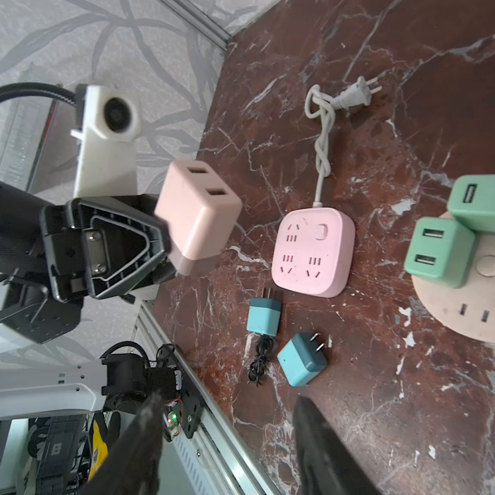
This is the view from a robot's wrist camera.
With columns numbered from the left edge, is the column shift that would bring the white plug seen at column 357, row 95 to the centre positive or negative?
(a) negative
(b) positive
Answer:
(a) negative
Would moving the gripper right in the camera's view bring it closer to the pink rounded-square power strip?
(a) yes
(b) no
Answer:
(a) yes
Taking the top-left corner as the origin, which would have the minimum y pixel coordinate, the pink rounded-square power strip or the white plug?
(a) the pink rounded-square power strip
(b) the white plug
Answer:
(b) the white plug
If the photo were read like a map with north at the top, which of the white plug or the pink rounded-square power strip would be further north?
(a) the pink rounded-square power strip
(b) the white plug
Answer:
(b) the white plug
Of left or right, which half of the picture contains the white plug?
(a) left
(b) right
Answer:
(b) right
